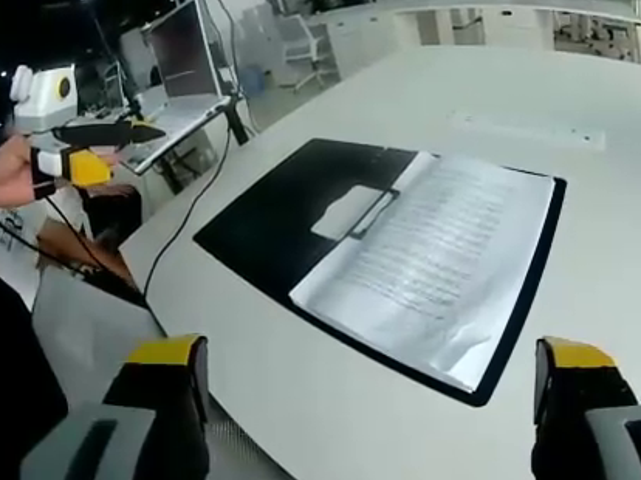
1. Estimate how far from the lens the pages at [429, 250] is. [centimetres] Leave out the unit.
33.4
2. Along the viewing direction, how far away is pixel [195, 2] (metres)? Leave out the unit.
0.491
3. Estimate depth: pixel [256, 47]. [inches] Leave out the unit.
137.1
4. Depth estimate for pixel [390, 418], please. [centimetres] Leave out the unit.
23.6
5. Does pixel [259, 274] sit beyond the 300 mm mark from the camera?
yep
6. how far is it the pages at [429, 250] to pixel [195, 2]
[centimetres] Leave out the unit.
62.6
